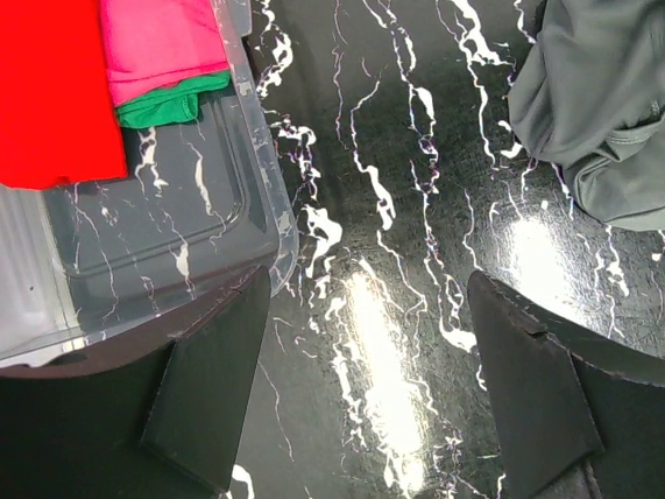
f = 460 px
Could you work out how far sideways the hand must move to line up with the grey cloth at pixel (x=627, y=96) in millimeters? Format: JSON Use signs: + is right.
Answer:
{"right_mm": 169}
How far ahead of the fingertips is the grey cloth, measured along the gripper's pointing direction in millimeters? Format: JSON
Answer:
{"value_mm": 178}
